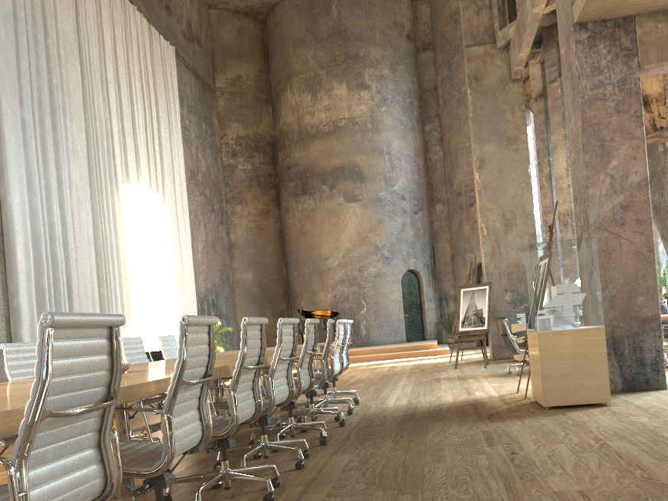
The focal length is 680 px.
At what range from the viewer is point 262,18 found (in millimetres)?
23825

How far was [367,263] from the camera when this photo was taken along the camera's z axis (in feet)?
68.9

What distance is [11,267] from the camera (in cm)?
1021

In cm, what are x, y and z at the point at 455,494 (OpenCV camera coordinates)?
(63, 126, 340)

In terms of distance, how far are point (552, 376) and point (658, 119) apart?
7.03m

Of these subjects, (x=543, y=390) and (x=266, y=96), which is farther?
(x=266, y=96)

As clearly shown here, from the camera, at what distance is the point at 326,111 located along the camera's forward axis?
853 inches

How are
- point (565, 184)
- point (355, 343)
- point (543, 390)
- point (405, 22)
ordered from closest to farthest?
point (543, 390) < point (565, 184) < point (355, 343) < point (405, 22)

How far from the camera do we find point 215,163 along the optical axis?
21.5m

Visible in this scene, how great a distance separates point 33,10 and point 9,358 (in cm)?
905

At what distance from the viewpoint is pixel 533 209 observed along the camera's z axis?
46.1ft

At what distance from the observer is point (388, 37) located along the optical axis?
72.9 ft

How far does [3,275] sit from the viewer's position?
10.2 meters

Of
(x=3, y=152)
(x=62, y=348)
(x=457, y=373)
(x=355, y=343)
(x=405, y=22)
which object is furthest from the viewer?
(x=405, y=22)

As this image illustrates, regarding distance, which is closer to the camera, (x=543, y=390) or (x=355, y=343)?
(x=543, y=390)

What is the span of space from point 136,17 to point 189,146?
153 inches

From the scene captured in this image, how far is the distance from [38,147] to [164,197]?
5.27 metres

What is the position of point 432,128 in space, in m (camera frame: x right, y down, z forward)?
(3.25, -3.99, 23.09)

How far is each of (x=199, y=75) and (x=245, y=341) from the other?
18207 millimetres

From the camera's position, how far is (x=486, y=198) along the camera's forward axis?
14.2 metres

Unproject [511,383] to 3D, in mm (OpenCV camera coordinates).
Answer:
(2349, 1759, 8854)

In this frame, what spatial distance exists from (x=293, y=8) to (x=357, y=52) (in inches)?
102
